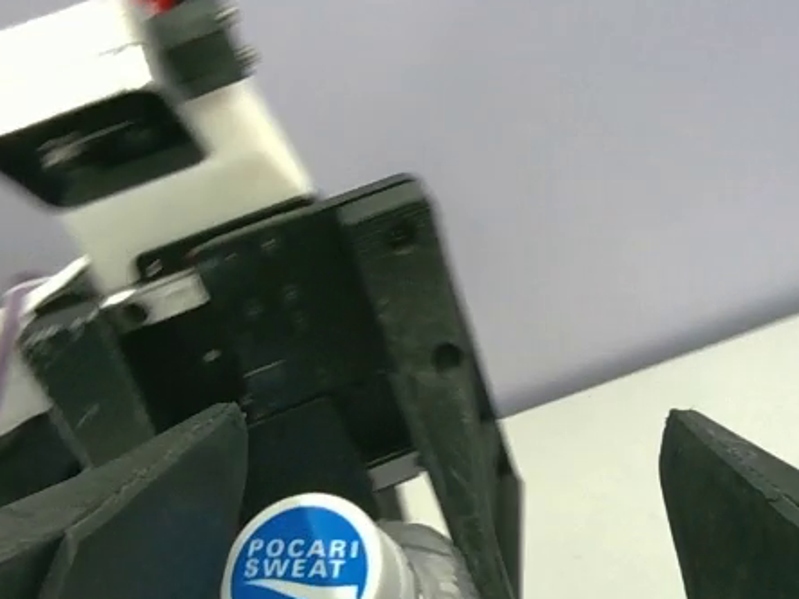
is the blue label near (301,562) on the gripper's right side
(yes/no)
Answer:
no
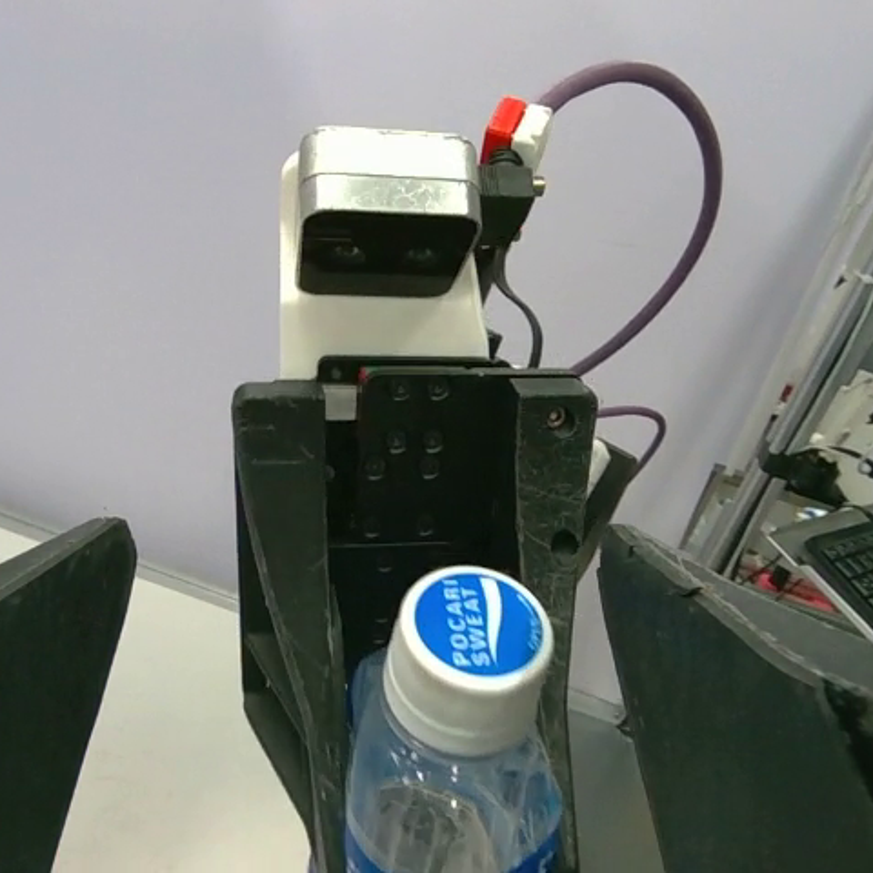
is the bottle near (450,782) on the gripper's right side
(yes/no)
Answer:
yes
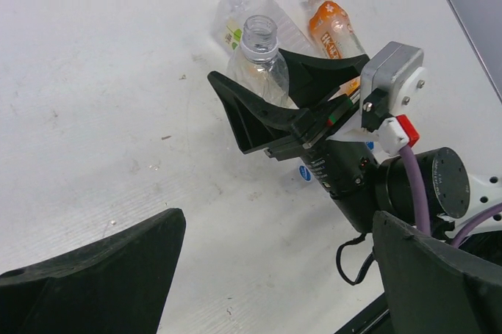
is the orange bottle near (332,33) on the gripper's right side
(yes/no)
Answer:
yes
